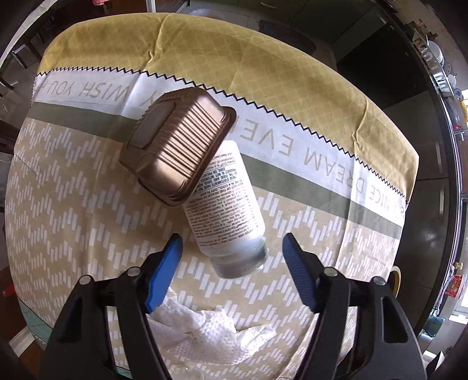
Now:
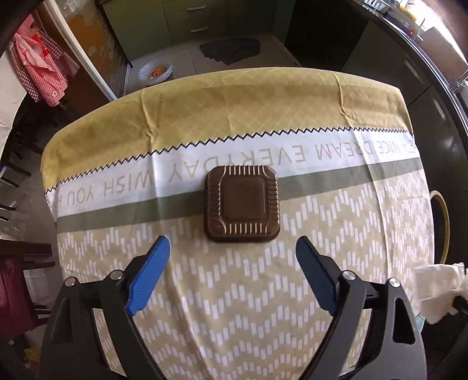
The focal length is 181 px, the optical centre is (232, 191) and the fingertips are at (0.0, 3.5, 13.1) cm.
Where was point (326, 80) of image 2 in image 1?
[356, 98]
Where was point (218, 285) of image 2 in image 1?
[131, 234]
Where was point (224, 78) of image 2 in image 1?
[253, 36]
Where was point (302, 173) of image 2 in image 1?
[278, 166]
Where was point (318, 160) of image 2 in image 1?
[303, 164]
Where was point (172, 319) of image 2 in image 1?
[77, 247]
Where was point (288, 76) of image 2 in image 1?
[319, 70]
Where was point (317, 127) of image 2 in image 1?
[320, 133]
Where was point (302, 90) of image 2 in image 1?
[326, 92]
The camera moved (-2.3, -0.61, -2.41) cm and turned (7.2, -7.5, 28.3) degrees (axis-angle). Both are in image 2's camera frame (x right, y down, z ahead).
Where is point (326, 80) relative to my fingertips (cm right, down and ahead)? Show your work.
Match in image 1: (356, 98)
Lens distortion: too large to triangulate
Depth by eye ≈ 17.7 cm
Right of the camera ≈ 12.2 cm
Down from the camera ≈ -14.4 cm
Offset = (right, down, depth) − fingertips = (12.2, -14.4, 17.7) − (0.0, 3.5, 13.1) = (12.2, -17.9, 4.6) cm
Between the fingers? no
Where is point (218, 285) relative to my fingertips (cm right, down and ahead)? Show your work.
Match in image 1: (131, 234)
Lens distortion: too large to triangulate
Depth by eye ≈ 15.2 cm
Right of the camera ≈ -1.3 cm
Down from the camera ≈ 8.7 cm
Offset = (right, down, depth) − fingertips = (-1.3, 8.7, 15.2) − (0.0, 3.5, 13.1) = (-1.3, 5.2, 2.1) cm
Between the fingers? no
